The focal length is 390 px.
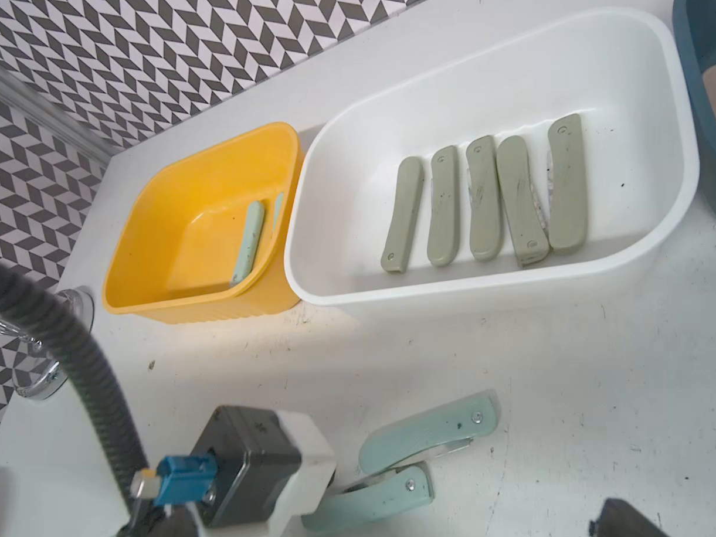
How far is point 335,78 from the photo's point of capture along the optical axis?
476 millimetres

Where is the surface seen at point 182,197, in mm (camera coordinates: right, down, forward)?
(-215, -79, 495)

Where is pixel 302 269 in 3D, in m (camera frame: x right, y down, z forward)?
(-0.042, 0.002, 0.311)

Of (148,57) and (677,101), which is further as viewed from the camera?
(148,57)

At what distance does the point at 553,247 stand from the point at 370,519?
19.9cm

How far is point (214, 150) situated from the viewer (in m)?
0.419

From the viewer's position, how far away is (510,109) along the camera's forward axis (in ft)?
0.996

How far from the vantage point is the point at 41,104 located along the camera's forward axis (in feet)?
2.311

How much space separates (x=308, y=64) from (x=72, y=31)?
1.167 ft

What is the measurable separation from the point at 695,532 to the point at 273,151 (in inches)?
15.77

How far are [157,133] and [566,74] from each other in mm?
685

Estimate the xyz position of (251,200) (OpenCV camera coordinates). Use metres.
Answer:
(-0.121, -0.071, 0.459)

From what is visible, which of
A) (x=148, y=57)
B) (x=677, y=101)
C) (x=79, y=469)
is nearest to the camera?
(x=677, y=101)

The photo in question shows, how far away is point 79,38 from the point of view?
0.598 m

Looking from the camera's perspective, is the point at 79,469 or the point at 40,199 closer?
the point at 79,469

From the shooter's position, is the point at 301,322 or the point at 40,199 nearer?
the point at 301,322

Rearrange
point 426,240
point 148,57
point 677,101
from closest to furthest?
1. point 677,101
2. point 426,240
3. point 148,57

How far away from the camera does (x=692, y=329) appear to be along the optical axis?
20.6 centimetres

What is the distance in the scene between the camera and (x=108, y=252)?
2.030 feet

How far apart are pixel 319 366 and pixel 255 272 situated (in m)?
0.088

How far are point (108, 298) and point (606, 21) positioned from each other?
1.584ft

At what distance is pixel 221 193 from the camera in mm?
473

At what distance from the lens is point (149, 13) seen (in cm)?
55.1
